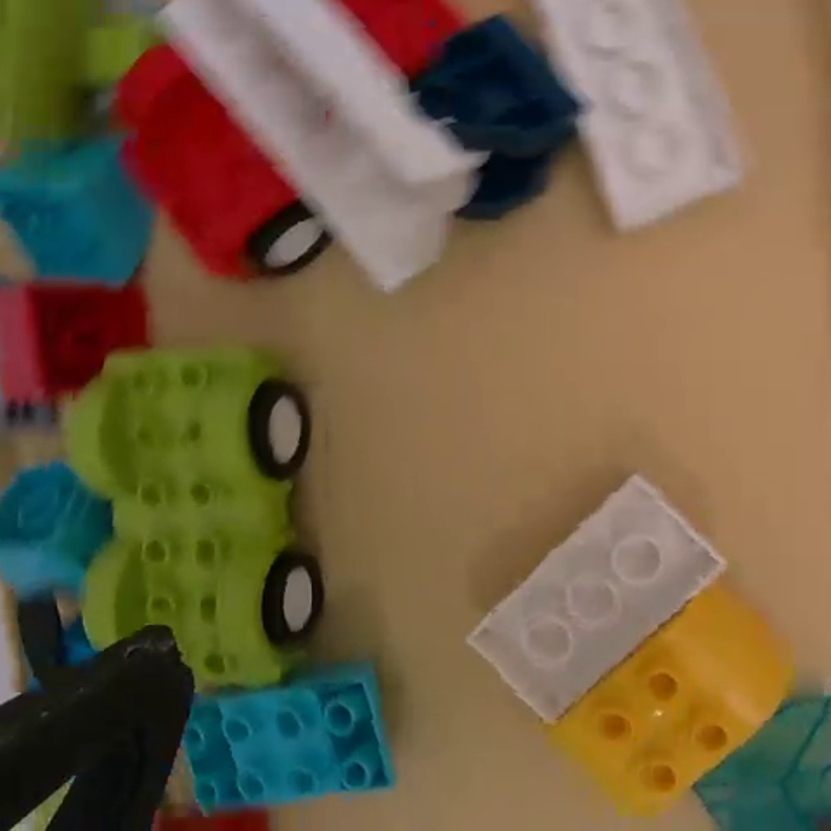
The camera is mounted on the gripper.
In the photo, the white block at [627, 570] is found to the right of the gripper.
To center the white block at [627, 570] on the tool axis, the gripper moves 0.03 m to the right and 0.04 m down.
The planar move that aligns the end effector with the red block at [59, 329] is 0.13 m to the left and 0.01 m up.
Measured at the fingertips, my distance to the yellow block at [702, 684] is 0.09 m.
